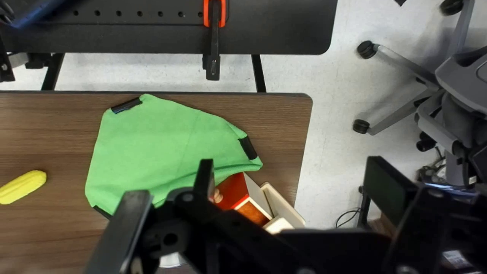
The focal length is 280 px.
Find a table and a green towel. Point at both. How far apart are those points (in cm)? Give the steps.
Table: at (282, 119), depth ≈ 50.0 cm
Green towel: at (152, 142), depth ≈ 48.3 cm
Gap across the image ≈ 23.2 cm
Depth gap = 50.0 − 48.3 = 1.7 cm
Straight-line distance = √(gap across the image² + depth gap²) = √(23.2² + 1.7²) = 23.3 cm
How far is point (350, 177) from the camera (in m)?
1.483
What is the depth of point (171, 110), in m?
0.462
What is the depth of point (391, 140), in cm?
140.8
